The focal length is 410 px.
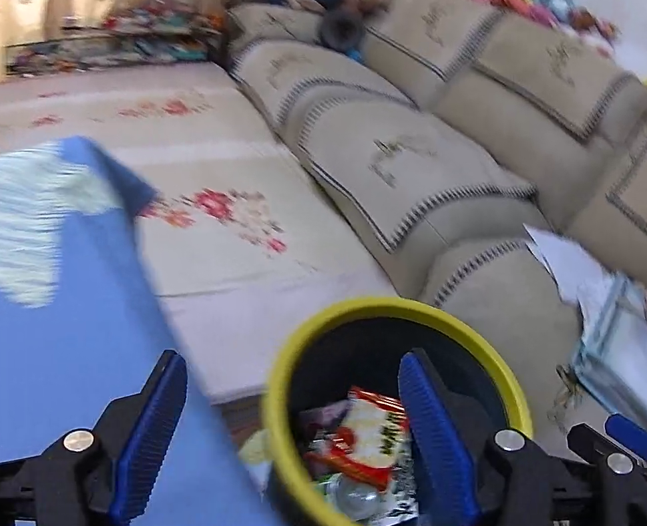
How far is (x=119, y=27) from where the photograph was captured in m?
1.867

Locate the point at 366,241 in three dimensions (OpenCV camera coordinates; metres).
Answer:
(0.124, -0.060, 1.170)

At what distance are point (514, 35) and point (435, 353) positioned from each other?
1.458m

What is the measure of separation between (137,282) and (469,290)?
72.0 centimetres

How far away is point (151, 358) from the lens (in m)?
0.231

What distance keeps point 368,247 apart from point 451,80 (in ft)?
2.875

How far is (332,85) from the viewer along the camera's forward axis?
1.408 m

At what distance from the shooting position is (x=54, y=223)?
273 mm

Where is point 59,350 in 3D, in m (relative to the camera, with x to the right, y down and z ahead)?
(-0.161, 0.055, 0.211)

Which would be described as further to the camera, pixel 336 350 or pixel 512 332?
pixel 512 332

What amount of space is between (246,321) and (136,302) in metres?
0.660

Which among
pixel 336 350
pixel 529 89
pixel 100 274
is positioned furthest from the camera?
pixel 529 89

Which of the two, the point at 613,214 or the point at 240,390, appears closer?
the point at 240,390

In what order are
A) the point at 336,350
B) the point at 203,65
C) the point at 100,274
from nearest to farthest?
1. the point at 100,274
2. the point at 336,350
3. the point at 203,65

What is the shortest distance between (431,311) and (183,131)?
54.99 inches

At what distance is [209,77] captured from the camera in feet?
6.445

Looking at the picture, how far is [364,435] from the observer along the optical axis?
1.185ft

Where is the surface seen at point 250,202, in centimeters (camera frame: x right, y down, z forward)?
(-22.3, -18.6, 124.4)

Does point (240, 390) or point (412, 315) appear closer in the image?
point (412, 315)

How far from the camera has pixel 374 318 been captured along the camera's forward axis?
14.89 inches

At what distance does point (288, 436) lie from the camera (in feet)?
0.862

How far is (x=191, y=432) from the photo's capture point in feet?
0.678

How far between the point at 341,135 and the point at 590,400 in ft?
3.221
